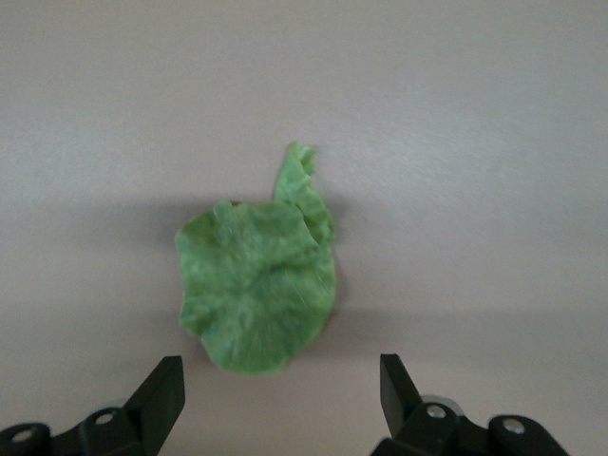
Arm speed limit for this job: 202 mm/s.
Operator: Which of the lettuce near (256,291) and the spot at (423,423) is at the front, depth-wise?
Robot: The spot at (423,423).
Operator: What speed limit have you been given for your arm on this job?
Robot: My arm speed limit for this job is 202 mm/s.
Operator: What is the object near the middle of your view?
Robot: It is a green lettuce leaf.
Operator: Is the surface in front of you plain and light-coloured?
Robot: Yes, it is.
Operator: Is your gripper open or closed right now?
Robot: It's open.
